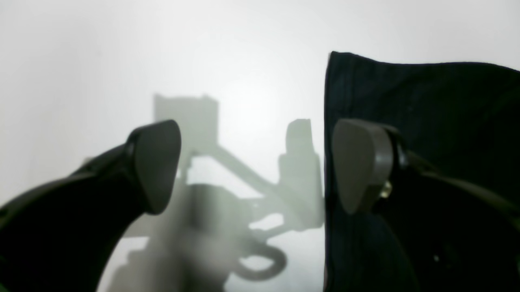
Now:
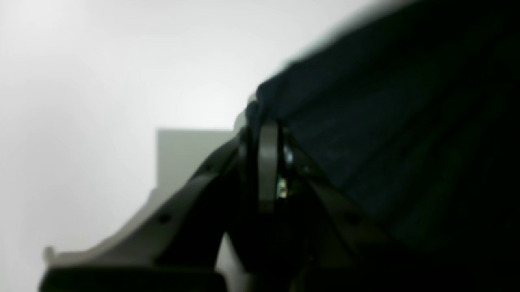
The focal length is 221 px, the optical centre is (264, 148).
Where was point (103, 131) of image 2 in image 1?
[320, 140]
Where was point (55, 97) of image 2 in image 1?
[302, 111]
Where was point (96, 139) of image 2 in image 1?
[314, 144]
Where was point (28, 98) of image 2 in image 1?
[287, 108]
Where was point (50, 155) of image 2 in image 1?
[285, 147]
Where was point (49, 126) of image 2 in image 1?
[292, 128]
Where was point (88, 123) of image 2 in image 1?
[314, 133]
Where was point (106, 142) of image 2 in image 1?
[319, 148]
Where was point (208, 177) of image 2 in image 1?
on the gripper
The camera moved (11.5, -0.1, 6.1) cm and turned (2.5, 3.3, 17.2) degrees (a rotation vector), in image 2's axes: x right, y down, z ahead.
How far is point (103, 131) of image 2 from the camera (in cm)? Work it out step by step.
In image 1: (320, 140)
Lens distortion: small
Without the rotation = (320, 140) rotated by (-2.5, -3.3, -17.2) degrees = (303, 135)
Parallax in x = 303 − 103 = 200 px
Pixels from centre = 303 − 264 = 39 px
Depth = (focal length × move right − pixels from centre × move ahead) / parallax = (221 × 11.5 − 39 × 6.1) / 200 = (2541.5 − 237.9) / 200 = 2303.6 / 200 = 11.5 cm
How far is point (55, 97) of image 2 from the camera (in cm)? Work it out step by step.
In image 1: (302, 111)
Lens distortion: small
Without the rotation = (302, 111) rotated by (-2.5, -3.3, -17.2) degrees = (278, 113)
Parallax in x = 278 − 55 = 223 px
Pixels from centre = 278 − 264 = 14 px
Depth = (focal length × move right − pixels from centre × move ahead) / parallax = (221 × 11.5 − 14 × 6.1) / 223 = (2541.5 − 85.4) / 223 = 2456.1 / 223 = 11.0 cm
